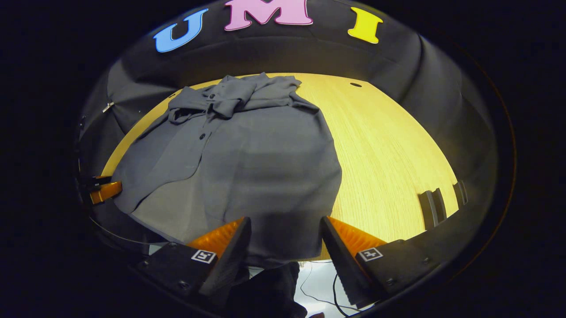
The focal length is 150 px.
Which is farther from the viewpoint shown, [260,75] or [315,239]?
[260,75]

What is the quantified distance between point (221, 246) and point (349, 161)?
19.4 centimetres

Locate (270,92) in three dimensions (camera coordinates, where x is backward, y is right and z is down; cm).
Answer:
(-30.5, -3.1, -19.4)

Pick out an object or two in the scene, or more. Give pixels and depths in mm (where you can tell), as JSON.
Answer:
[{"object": "floor", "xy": [316, 285]}, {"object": "wooden table", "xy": [389, 150], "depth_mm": 206}]

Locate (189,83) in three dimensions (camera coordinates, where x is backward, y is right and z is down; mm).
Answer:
(-573, -558, -530)

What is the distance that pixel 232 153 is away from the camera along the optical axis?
0.660 ft

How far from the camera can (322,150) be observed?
19.6 cm

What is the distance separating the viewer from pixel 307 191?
15.8 centimetres

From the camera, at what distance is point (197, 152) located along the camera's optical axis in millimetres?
208

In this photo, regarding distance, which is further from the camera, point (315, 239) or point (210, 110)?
point (210, 110)

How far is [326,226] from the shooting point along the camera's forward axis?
0.389 ft

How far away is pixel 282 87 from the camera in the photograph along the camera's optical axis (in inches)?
12.48

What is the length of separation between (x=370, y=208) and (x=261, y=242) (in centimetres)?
13.4

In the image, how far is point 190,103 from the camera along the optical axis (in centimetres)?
26.3

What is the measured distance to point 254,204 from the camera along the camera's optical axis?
0.492 feet

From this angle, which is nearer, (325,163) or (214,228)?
(214,228)

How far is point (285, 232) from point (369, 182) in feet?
0.427
